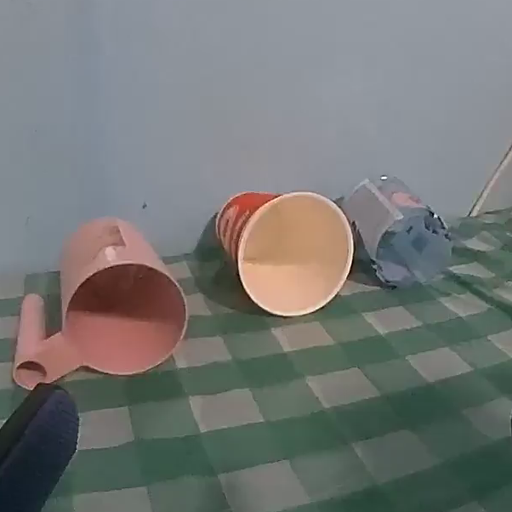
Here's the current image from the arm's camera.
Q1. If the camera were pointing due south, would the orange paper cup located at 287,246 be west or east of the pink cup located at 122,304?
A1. West.

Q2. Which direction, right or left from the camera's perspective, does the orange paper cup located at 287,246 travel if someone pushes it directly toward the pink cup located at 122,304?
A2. Left.

